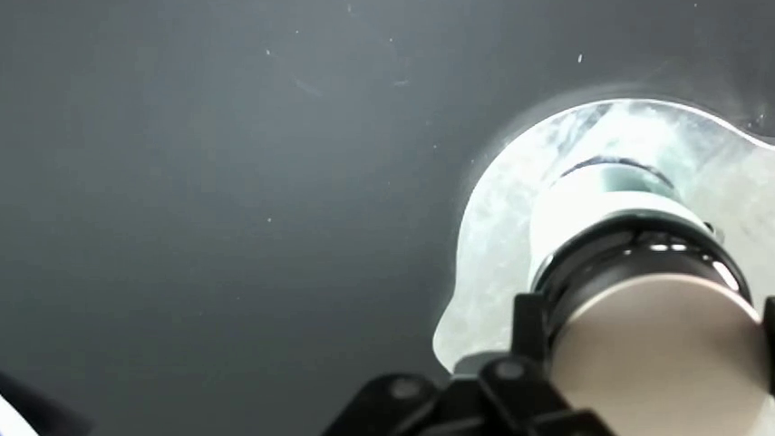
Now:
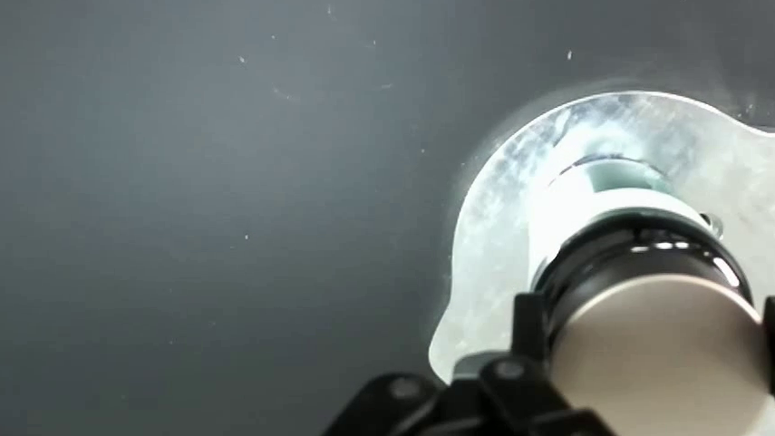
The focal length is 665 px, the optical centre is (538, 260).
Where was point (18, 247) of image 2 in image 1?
[67, 218]
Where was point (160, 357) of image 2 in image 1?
[191, 327]
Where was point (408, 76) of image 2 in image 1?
[422, 74]
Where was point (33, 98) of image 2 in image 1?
[80, 82]
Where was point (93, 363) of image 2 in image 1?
[131, 328]
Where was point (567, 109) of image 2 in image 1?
[573, 113]
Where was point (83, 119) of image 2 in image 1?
[124, 103]
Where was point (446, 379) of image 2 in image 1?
[448, 375]
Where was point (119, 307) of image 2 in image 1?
[154, 279]
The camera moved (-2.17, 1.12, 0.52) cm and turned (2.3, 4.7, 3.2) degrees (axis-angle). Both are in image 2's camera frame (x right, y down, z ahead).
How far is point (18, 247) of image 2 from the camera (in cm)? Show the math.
In image 1: (67, 218)
Lens distortion: small
With the camera's turn undone = (67, 218) rotated by (-2.3, -4.7, -3.2) degrees = (-21, 273)
Shift in x = -21 - 18 = -39 px
Pixels from centre = -21 - 538 = -559 px
Depth = (focal length · move right - pixels from centre · move ahead) / shift = (665 · (-2.17) - (-559) · 0.52) / (-39) = (-1443.05 - (-290.68)) / (-39) = -1152.37 / (-39) = 29.5 cm
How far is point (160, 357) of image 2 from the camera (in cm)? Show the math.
In image 1: (191, 327)
Lens distortion: small
With the camera's turn undone = (191, 327) rotated by (-2.3, -4.7, -3.2) degrees = (121, 380)
Shift in x = 121 - 160 = -39 px
Pixels from centre = 121 - 538 = -417 px
Depth = (focal length · move right - pixels from centre · move ahead) / shift = (665 · (-2.17) - (-417) · 0.52) / (-39) = (-1443.05 - (-216.84)) / (-39) = -1226.21 / (-39) = 31.4 cm
